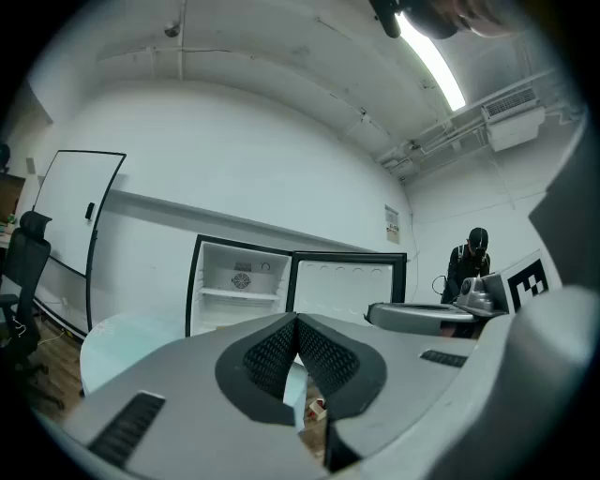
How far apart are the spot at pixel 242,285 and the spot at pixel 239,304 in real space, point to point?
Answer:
about 10.3 cm
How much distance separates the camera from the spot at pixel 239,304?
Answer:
about 67.1 cm
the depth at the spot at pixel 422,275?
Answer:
about 191.5 cm
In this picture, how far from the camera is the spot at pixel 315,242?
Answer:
about 137.5 cm
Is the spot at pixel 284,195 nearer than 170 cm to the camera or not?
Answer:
yes
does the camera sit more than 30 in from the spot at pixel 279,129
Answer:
yes
